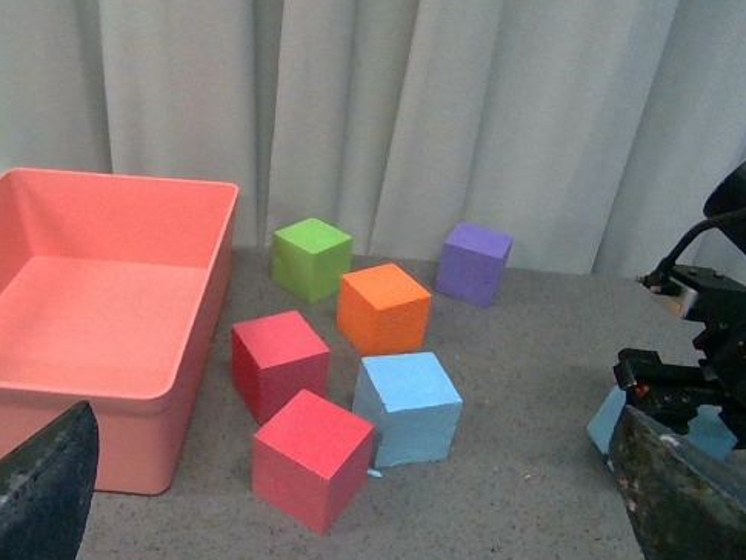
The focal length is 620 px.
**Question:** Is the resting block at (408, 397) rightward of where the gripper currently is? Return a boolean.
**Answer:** true

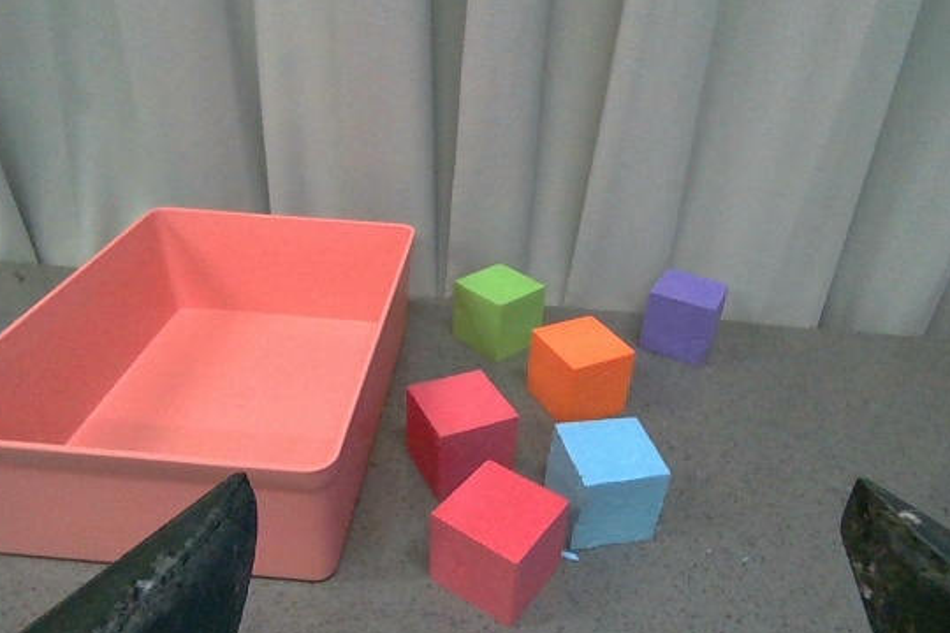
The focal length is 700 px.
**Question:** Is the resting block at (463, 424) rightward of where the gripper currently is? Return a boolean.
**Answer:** false

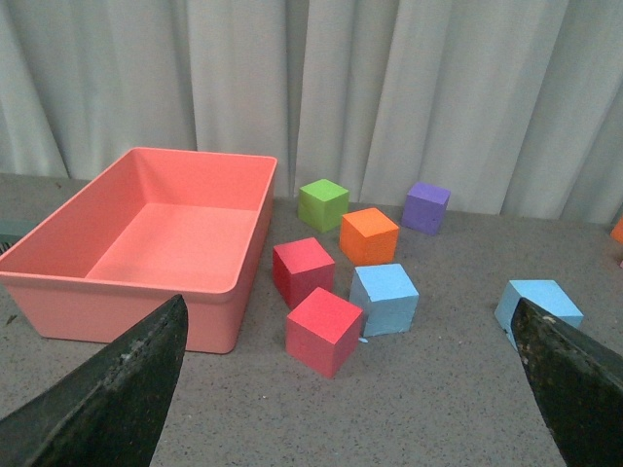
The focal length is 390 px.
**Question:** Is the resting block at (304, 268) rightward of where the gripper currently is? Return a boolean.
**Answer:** false

